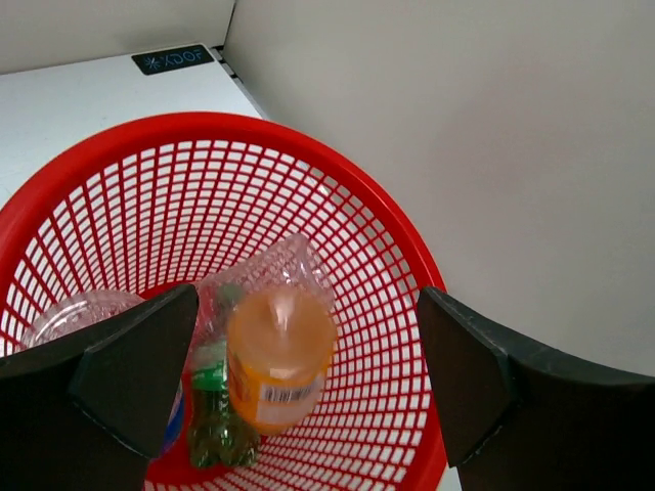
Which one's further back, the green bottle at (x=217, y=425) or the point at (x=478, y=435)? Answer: I'd go with the green bottle at (x=217, y=425).
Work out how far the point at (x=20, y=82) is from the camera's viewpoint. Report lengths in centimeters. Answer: It's roughly 41.9 cm from the lens.
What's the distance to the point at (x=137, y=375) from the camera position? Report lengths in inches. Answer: I'd estimate 4.1 in.
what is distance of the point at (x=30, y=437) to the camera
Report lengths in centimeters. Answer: Depth: 6.6 cm.
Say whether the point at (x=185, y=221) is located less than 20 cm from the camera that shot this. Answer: no
